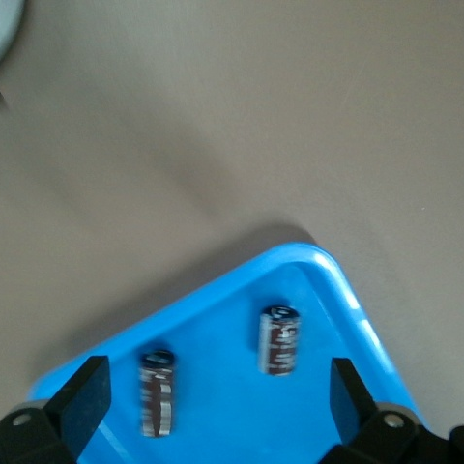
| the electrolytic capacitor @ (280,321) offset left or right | 37 mm to the right |
